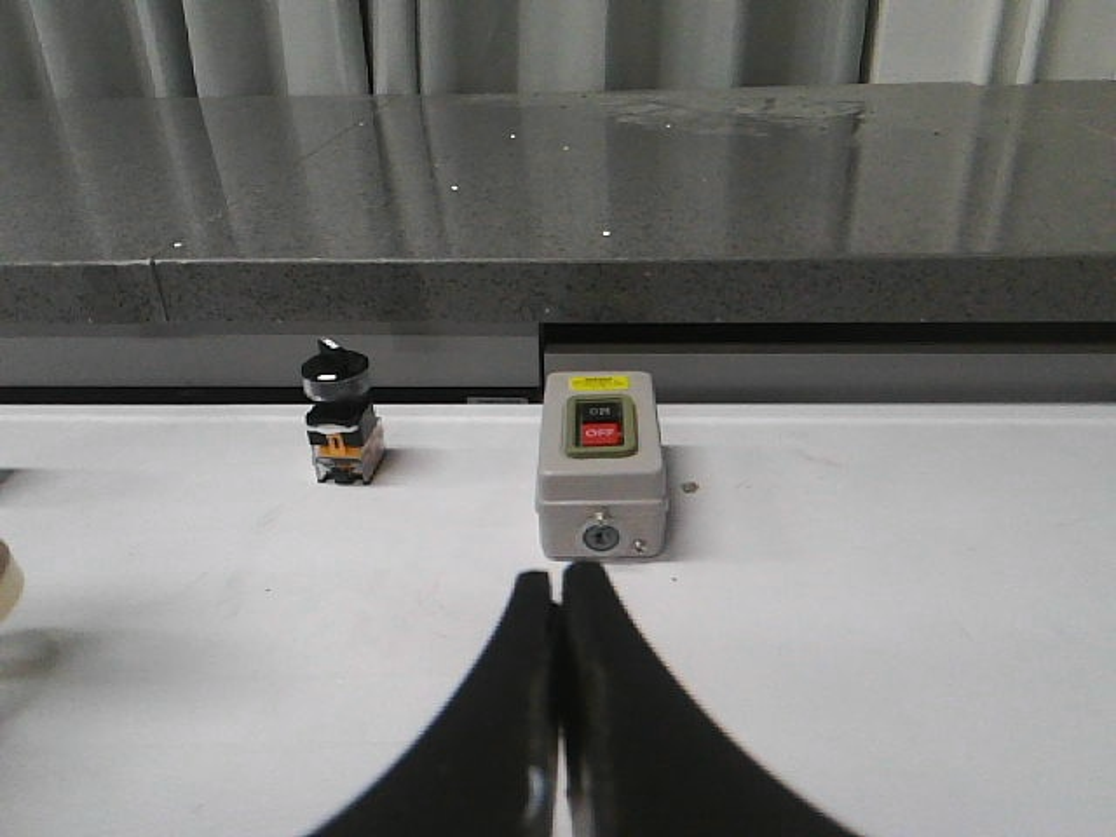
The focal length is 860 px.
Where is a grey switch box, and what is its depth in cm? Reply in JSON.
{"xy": [602, 471], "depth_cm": 37.5}
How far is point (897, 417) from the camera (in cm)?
50.6
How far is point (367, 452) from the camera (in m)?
0.453
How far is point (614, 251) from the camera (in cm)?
49.2
